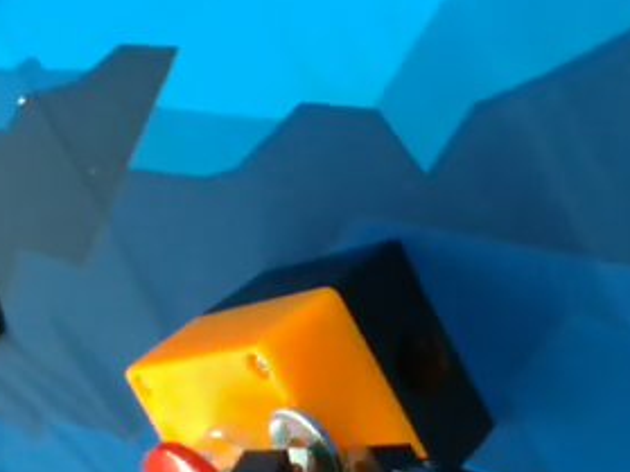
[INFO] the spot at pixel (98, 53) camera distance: 377 millimeters.
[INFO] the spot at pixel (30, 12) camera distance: 393 millimeters.
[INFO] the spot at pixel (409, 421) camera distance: 307 millimeters.
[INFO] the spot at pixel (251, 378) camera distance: 289 millimeters.
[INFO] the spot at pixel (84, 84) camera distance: 393 millimeters.
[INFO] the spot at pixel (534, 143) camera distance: 268 millimeters.
